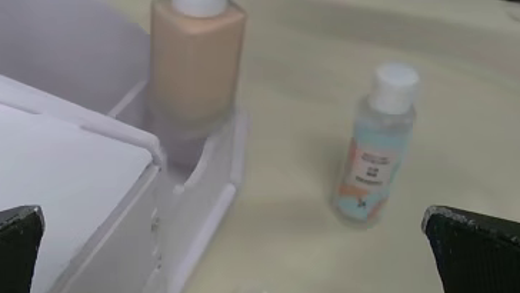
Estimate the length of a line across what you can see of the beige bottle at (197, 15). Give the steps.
Physical size ≈ 4.5 cm
Edge pixels: (151, 13), (244, 18)
Size in the image = √((244 − 151)² + (18 − 13)²) = 93 px
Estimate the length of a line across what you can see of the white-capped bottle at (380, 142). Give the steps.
Physical size ≈ 3.0 cm
Edge pixels: (353, 135), (405, 150)
Size in the image = √((405 − 353)² + (150 − 135)²) = 54 px
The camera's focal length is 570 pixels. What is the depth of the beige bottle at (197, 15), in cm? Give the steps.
Distance = focal length × physical size ÷ size in the image = 570 × 4.5 ÷ 93 = 27.6 cm
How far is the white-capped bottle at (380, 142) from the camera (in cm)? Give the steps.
Distance = focal length × physical size ÷ size in the image = 570 × 3.0 ÷ 54 = 31.7 cm
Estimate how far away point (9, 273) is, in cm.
8.3
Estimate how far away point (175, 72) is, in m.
0.28
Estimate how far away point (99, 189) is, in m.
0.20
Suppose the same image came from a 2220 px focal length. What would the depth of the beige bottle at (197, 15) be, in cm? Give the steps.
Distance = focal length × physical size ÷ size in the image = 2220 × 4.5 ÷ 93 = 107.4 cm
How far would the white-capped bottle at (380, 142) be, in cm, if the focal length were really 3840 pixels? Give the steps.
Distance = focal length × physical size ÷ size in the image = 3840 × 3.0 ÷ 54 = 213.3 cm
